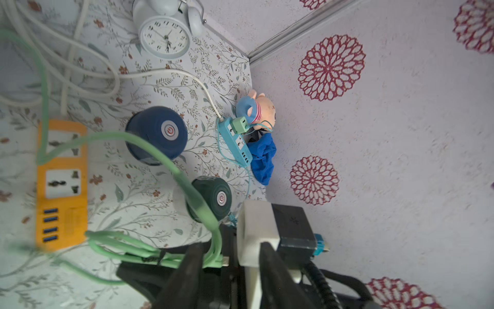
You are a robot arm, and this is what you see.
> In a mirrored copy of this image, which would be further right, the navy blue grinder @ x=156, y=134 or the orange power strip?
The orange power strip
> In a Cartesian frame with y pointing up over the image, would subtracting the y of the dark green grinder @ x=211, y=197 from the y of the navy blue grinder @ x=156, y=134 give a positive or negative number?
Positive
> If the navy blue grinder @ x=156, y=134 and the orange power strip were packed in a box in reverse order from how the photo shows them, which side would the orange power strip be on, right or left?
Right
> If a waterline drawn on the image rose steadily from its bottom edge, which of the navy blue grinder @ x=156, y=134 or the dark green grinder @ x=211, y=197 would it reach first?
The dark green grinder
